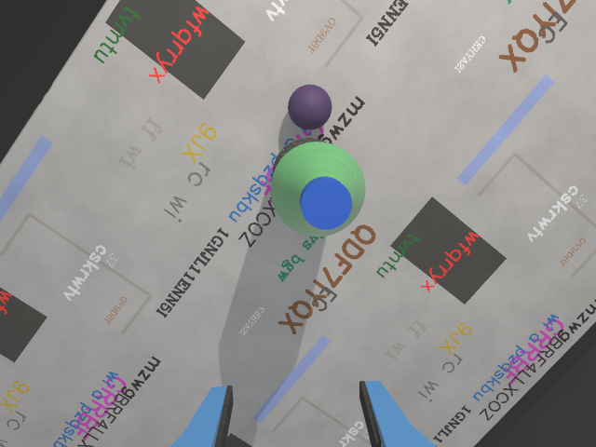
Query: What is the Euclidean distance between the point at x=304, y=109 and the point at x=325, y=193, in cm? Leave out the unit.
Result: 14.7
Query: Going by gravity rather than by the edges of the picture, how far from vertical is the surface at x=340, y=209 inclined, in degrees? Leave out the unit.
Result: 90
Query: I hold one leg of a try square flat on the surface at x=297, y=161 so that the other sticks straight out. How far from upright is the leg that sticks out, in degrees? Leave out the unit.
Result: 60
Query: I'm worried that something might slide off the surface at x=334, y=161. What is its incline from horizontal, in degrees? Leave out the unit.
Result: 60
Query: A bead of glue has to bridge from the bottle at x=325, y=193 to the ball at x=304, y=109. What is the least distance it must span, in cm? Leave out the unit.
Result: 0.7
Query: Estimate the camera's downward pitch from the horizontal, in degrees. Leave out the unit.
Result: 77
